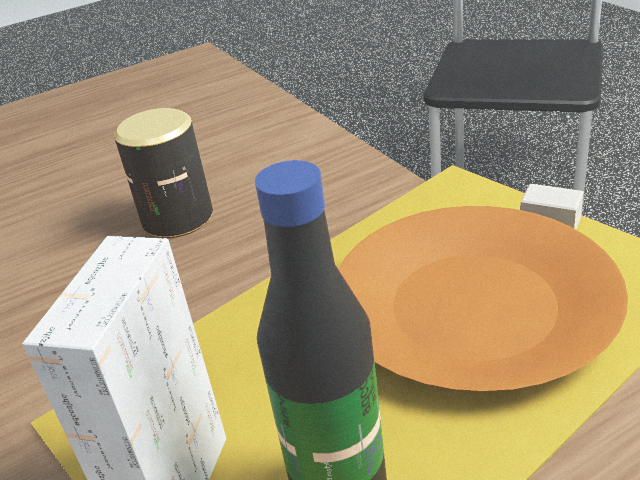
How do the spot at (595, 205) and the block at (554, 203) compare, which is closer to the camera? the block at (554, 203)
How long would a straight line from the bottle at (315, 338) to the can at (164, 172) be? about 375 millimeters
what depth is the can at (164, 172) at about 682 millimeters
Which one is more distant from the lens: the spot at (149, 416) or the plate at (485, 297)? the plate at (485, 297)
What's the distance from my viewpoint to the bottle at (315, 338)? about 353 millimeters
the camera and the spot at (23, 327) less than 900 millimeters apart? yes
